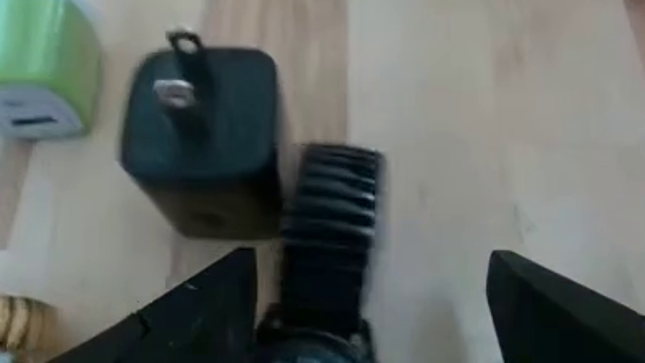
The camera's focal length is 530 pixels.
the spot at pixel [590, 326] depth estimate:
2.8 inches.
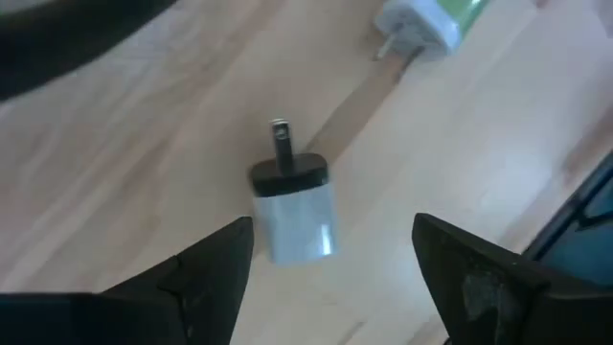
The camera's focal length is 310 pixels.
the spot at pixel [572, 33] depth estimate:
6.1 inches.
